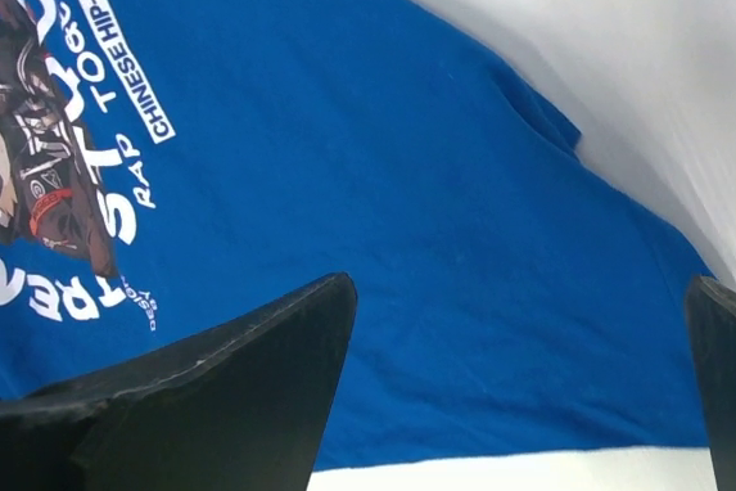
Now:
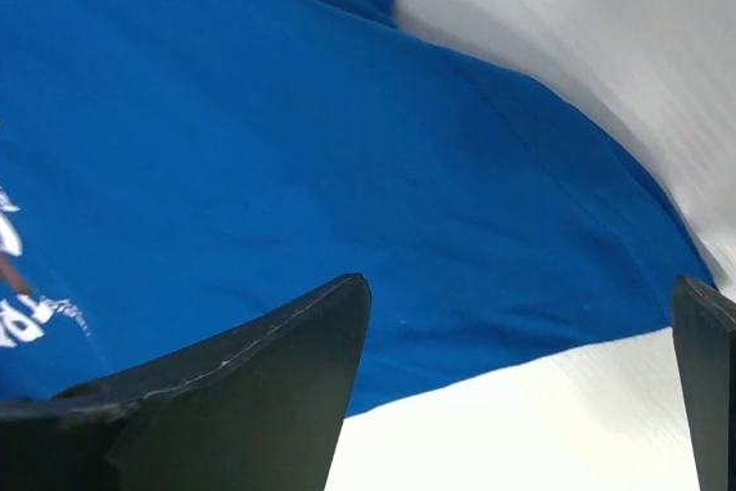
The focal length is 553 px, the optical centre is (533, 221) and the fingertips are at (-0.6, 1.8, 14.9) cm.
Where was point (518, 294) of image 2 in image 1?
[601, 390]
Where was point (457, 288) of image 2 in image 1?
[550, 373]
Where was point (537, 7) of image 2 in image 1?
[686, 166]
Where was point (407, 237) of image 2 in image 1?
[518, 320]
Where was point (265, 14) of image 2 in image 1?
[468, 122]
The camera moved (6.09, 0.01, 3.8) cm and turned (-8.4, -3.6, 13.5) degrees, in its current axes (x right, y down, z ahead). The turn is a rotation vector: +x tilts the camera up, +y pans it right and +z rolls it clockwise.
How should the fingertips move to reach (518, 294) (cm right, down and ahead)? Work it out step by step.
Same point in image 1: (601, 390)
Lens distortion: small
Corrected for the turn = (601, 390) rotated by (8.4, 3.6, -13.5) degrees = (661, 283)
Parallax in x = 661 − 518 = 143 px
Pixels from centre = 661 − 533 = 128 px
Depth = (focal length × move right − pixels from centre × move ahead) / parallax = (553 × 6.09 − 128 × 3.8) / 143 = (3367.77 − 486.4) / 143 = 2881.37 / 143 = 20.1 cm
Right of the camera = (x − centre x) × depth / focal length = (518 − 533) × 20.1 / 553 = -0.5 cm
Down from the camera = (y − centre y) × depth / focal length = (294 − 221) × 20.1 / 553 = 2.7 cm
Offset = (right, down, depth) − fingertips = (-0.5, 2.7, 20.1) − (-0.6, 1.8, 14.9) = (0.1, 0.9, 5.2) cm
Between the fingers? no
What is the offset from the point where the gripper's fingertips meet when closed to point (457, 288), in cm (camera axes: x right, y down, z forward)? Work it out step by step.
Same point in image 1: (550, 373)
Lens distortion: small
Corrected for the turn = (550, 373) rotated by (8.4, 3.6, -13.5) degrees = (609, 278)
Parallax in x = 609 − 457 = 152 px
Pixels from centre = 609 − 533 = 76 px
Depth = (focal length × move right − pixels from centre × move ahead) / parallax = (553 × 6.09 − 76 × 3.8) / 152 = (3367.77 − 288.8) / 152 = 3078.97 / 152 = 20.3 cm
Right of the camera = (x − centre x) × depth / focal length = (457 − 533) × 20.3 / 553 = -2.8 cm
Down from the camera = (y − centre y) × depth / focal length = (288 − 221) × 20.3 / 553 = 2.5 cm
Offset = (right, down, depth) − fingertips = (-2.8, 2.5, 20.3) − (-0.6, 1.8, 14.9) = (-2.2, 0.7, 5.4) cm
Between the fingers? no
